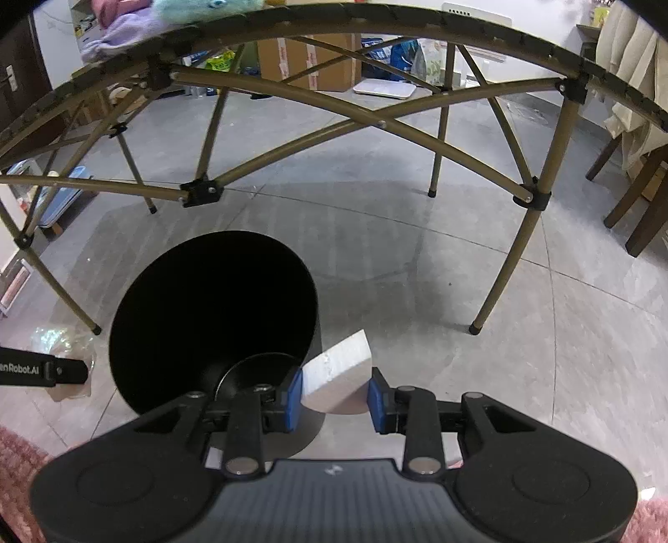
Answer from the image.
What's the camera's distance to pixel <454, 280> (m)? 0.625 meters
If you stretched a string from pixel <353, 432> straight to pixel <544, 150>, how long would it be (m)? 1.401 meters
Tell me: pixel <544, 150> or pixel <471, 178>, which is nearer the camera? Pixel <471, 178>
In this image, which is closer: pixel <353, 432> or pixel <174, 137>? Pixel <353, 432>
